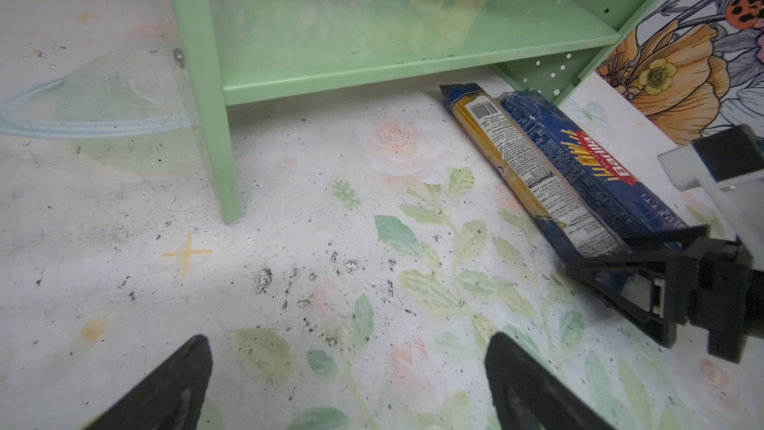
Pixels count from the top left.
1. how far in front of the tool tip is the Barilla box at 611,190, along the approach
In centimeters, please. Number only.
22.7
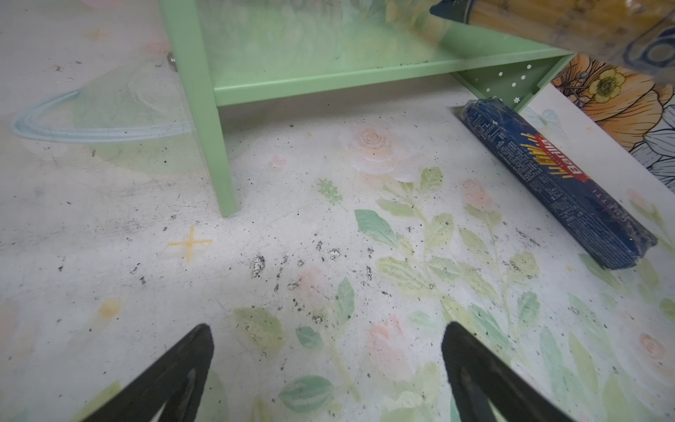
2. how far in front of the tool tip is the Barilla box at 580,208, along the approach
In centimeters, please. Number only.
19.2
